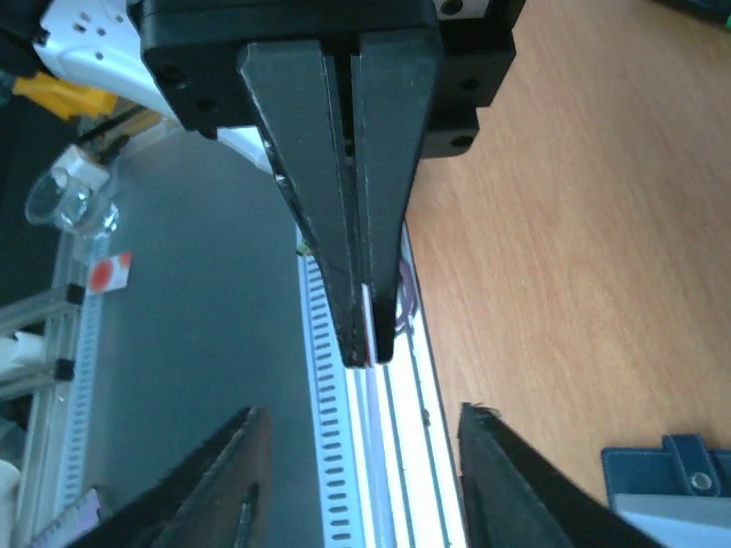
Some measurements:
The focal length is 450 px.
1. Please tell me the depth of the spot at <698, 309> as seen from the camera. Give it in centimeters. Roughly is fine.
34 cm
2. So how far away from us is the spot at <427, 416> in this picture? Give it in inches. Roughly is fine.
16 in
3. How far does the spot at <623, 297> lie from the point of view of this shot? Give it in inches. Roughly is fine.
15 in
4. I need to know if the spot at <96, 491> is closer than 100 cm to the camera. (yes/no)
yes
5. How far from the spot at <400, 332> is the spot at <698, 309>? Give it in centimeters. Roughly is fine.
25 cm
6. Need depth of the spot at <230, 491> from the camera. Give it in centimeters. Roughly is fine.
7 cm
